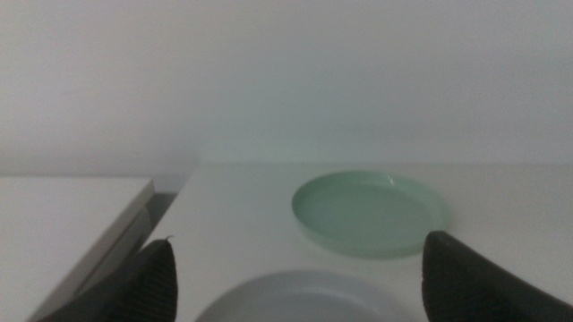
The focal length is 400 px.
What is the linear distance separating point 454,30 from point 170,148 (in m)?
0.464

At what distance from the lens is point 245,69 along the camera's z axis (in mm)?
604

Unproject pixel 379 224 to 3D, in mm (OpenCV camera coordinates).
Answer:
(105, 72, 480)

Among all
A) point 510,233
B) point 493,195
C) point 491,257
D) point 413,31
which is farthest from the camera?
point 413,31

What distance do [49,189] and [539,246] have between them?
25.38 inches

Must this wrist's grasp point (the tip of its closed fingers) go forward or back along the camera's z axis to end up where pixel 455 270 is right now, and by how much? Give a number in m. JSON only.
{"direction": "back", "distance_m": 0.021}

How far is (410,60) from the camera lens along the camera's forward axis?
58.1cm

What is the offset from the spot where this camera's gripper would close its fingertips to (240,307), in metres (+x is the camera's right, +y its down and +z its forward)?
(-0.047, 0.097, 0.233)

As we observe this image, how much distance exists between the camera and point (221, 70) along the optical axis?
60.7 cm

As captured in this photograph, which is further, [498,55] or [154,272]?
[498,55]

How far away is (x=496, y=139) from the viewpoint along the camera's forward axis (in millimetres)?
620

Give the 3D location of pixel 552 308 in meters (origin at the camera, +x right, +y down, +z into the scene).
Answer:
(0.049, 0.027, 0.075)

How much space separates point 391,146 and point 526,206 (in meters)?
0.206

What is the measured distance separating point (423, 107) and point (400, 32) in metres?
0.117

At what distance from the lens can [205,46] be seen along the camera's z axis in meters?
0.594

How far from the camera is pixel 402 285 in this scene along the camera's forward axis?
38.1cm

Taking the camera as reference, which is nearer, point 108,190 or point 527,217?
point 527,217

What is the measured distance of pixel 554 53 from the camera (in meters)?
0.563

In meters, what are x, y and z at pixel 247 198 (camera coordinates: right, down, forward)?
(-0.059, 0.048, 0.552)

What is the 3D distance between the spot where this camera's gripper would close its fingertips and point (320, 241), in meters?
0.329

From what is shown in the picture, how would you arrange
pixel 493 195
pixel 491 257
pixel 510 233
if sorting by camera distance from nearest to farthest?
1. pixel 491 257
2. pixel 510 233
3. pixel 493 195

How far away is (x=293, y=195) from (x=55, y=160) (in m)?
0.444

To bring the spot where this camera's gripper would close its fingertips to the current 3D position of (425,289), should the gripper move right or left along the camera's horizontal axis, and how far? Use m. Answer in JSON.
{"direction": "right", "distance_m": 0.035}

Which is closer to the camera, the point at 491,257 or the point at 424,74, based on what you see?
the point at 491,257

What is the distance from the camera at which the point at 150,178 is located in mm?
694

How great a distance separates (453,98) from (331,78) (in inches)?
7.17

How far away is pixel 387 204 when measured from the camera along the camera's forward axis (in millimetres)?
521
